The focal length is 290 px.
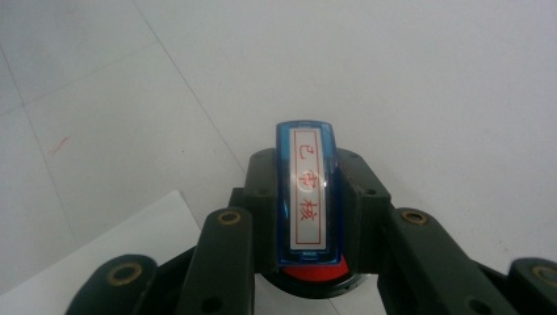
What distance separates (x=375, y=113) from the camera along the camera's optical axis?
6.77 inches

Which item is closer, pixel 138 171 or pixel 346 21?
pixel 138 171

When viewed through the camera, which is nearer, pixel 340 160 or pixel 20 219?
pixel 340 160

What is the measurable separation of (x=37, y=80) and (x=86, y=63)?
0.03m

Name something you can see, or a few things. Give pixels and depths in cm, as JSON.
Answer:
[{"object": "blue stamp", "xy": [306, 197], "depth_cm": 8.8}]

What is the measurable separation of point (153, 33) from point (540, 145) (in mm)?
253

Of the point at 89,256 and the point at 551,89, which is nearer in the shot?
the point at 89,256

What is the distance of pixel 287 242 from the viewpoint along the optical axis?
86 millimetres

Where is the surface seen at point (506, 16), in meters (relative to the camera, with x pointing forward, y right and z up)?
(0.200, 0.161, 0.099)

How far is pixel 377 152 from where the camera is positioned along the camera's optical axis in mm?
162

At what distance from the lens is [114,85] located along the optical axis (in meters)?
0.18

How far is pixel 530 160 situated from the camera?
160 millimetres

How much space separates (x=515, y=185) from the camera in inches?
6.07

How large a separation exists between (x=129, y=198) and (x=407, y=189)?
15.0 cm

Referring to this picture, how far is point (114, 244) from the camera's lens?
0.14m

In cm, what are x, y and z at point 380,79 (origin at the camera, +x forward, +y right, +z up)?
(18.1, 6.5, 4.9)

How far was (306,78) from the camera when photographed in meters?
0.18

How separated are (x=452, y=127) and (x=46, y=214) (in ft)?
0.76
